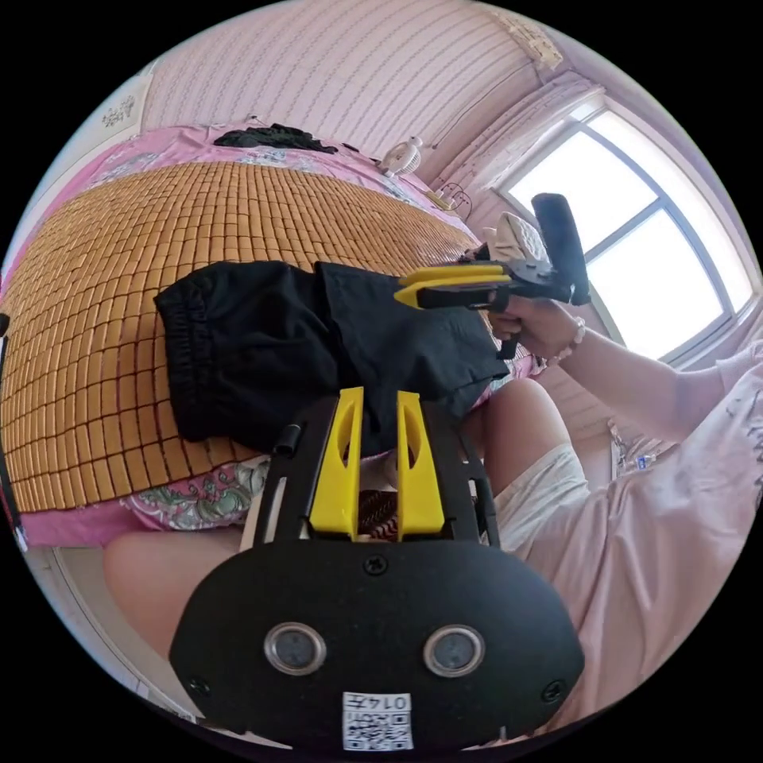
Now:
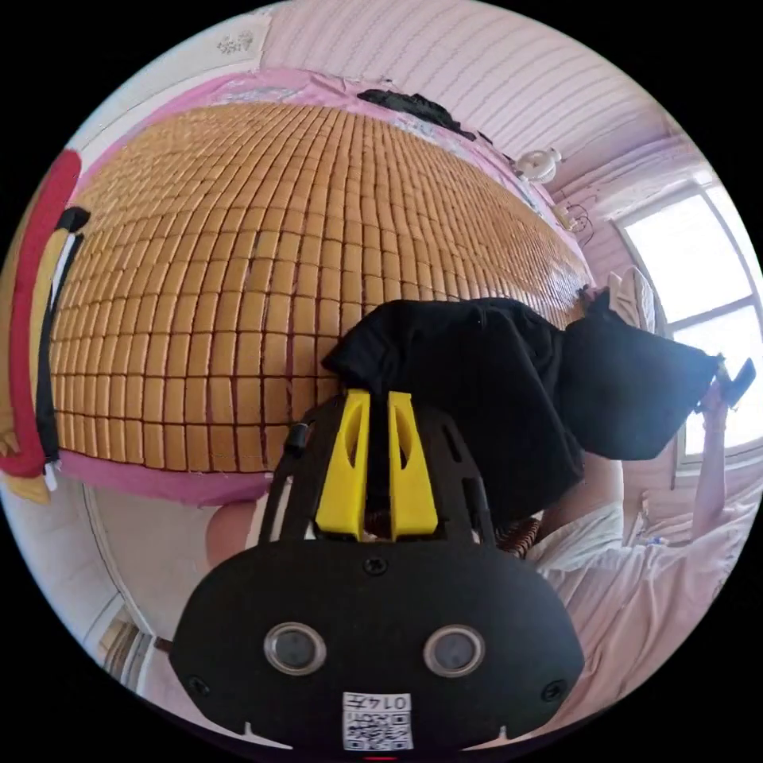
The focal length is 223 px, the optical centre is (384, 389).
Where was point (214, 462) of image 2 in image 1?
[88, 499]
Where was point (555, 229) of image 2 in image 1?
[429, 211]
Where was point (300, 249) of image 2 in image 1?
[126, 306]
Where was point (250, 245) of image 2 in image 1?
[94, 316]
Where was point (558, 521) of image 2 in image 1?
[495, 491]
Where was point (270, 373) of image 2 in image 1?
[106, 415]
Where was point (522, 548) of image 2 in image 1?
hidden
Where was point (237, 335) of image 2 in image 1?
[87, 391]
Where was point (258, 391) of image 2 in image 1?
[101, 432]
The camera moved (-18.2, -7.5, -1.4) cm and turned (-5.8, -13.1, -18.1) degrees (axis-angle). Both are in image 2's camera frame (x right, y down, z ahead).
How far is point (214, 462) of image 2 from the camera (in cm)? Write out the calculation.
Match in image 1: (88, 499)
Lens distortion: too large to triangulate
Depth by eye ≈ 19.6 cm
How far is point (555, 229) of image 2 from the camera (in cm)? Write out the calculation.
Match in image 1: (429, 211)
Lens distortion: too large to triangulate
Depth by eye ≈ 94.3 cm
